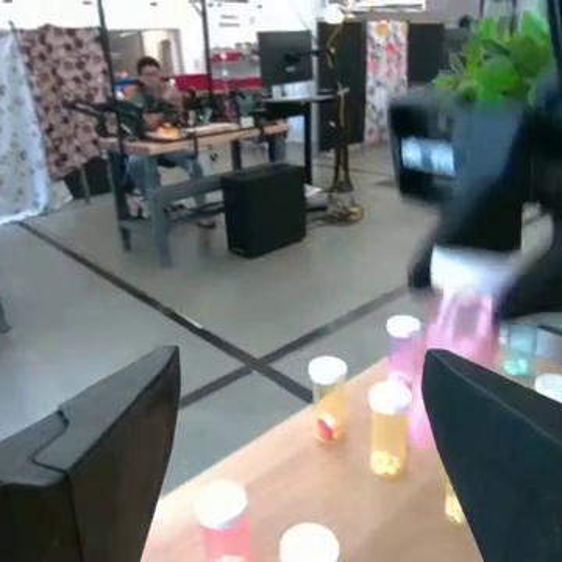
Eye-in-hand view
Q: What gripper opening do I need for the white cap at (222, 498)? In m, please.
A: Just about 0.03 m.
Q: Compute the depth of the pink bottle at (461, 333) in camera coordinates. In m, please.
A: Maybe 0.16 m.
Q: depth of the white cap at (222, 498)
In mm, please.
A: Looks like 259 mm.
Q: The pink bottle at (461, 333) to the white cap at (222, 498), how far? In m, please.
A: About 0.16 m, straight-line.
